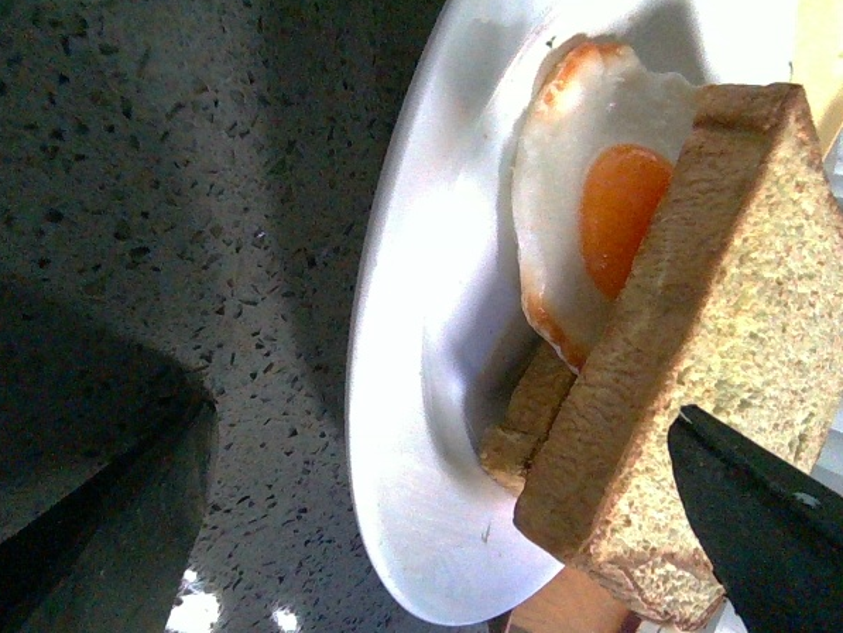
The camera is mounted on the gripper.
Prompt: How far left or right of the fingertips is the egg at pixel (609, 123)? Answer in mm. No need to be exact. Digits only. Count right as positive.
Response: 47

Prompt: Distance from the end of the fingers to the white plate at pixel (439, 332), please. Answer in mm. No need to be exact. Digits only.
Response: 38

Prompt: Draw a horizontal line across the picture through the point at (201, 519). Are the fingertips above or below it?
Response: above

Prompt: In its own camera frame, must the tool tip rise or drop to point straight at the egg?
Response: up

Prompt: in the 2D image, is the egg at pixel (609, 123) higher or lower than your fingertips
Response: higher

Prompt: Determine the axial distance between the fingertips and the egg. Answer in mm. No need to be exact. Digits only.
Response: 69

